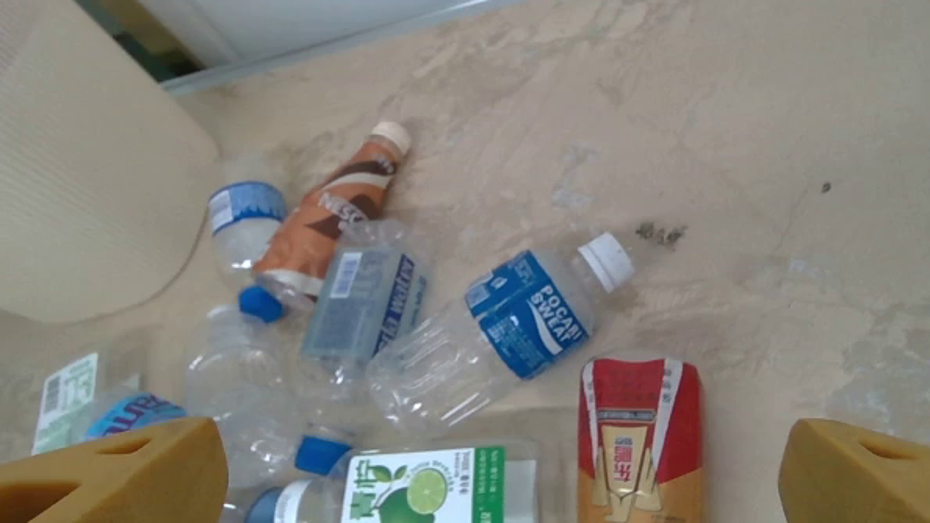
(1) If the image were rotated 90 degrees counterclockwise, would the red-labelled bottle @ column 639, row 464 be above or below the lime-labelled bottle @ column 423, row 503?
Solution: above
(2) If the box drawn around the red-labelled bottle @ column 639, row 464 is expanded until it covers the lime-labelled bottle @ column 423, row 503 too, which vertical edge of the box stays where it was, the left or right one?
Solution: right
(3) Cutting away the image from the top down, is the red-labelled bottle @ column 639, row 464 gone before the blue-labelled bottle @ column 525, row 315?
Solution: no
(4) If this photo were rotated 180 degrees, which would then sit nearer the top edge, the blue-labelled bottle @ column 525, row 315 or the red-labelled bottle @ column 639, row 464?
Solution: the red-labelled bottle
